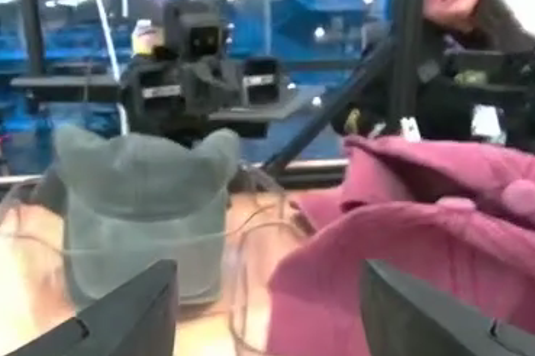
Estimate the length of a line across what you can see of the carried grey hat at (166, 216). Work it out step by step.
Real size ≈ 15.5 cm
Edge pixels: (65, 216), (225, 216)
Apparent size = 225 - 65 = 160 px
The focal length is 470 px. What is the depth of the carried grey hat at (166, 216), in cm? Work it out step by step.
Depth = focal length · real size / apparent size = 470 · 15.5 / 160 = 45.5 cm
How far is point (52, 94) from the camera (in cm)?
117.7
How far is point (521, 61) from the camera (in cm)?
80.5
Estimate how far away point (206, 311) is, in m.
0.44
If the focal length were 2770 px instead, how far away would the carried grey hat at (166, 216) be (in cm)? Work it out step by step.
Depth = focal length · real size / apparent size = 2770 · 15.5 / 160 = 268.3 cm
